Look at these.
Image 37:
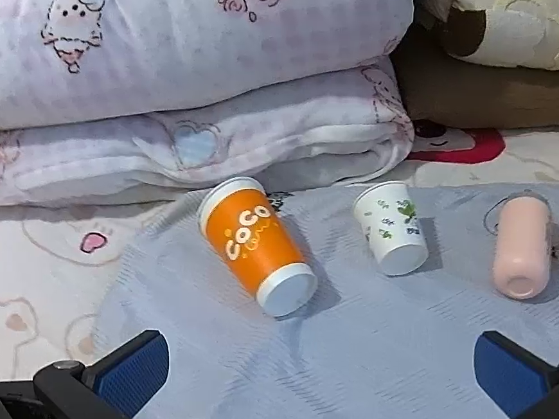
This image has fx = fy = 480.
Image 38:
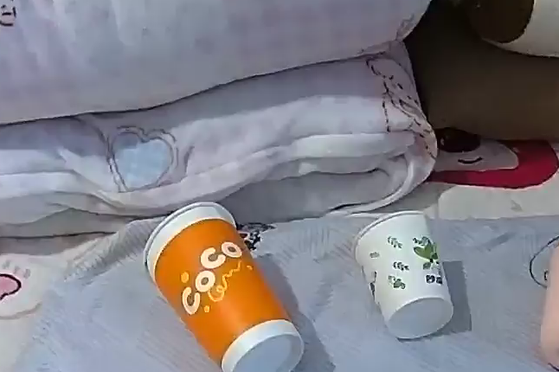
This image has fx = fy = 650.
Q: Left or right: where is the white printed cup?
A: right
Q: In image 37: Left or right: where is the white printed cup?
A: right
